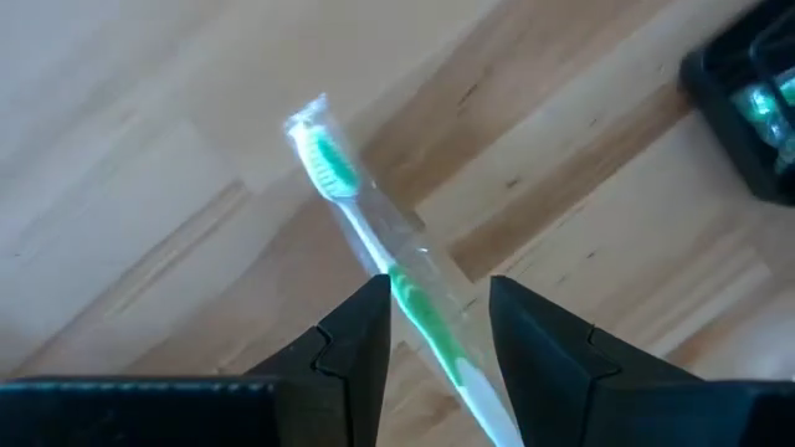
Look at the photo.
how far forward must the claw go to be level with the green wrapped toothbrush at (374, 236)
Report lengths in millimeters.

around 69 mm

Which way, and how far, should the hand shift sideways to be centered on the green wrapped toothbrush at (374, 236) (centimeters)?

left by 2.2 cm

